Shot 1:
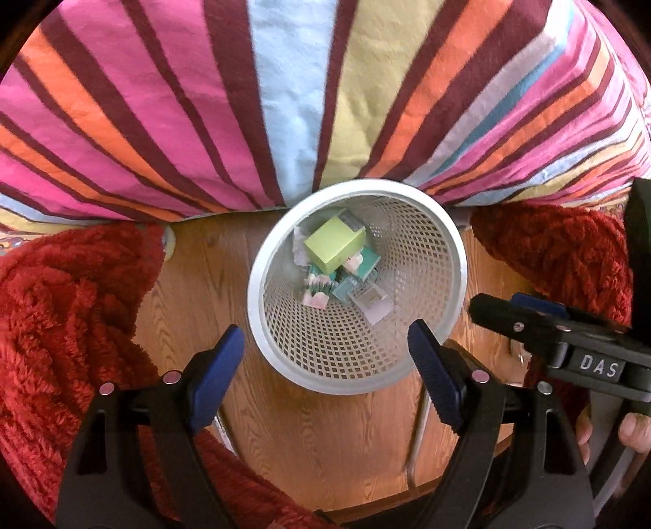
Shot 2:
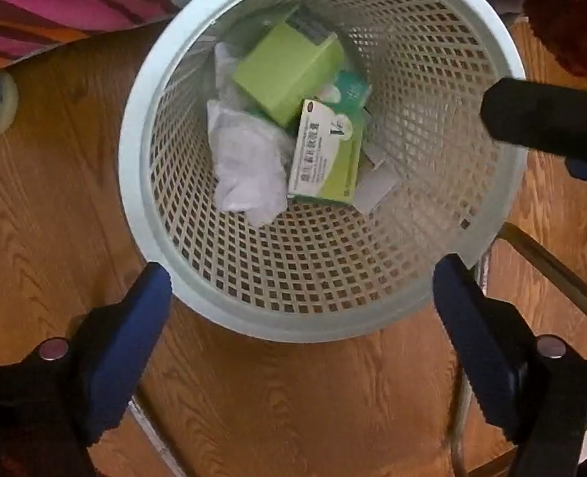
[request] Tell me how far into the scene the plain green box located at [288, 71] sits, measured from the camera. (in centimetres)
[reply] I'd estimate 31.0 cm.
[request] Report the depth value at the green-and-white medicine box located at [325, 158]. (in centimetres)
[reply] That's 33.1 cm.
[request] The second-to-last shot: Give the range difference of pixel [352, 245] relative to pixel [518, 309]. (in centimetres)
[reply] Roughly 27.3 cm farther from the camera.
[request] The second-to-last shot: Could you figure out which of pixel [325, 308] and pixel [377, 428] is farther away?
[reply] The farther one is pixel [377, 428].
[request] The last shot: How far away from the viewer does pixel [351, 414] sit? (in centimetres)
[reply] Somewhere near 62.5 cm.
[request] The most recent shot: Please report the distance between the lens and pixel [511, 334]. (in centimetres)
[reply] 8.5 cm or so.
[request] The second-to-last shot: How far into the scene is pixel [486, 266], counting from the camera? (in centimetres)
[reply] Its depth is about 54.5 cm.
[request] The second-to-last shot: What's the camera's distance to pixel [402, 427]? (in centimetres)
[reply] 56.0 cm from the camera.
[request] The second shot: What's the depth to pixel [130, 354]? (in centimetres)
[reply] The camera is 9.5 cm from pixel [130, 354].
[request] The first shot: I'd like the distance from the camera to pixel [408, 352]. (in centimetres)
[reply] It's about 30.9 cm away.
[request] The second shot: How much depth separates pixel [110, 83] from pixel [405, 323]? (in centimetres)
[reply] About 18.5 cm.
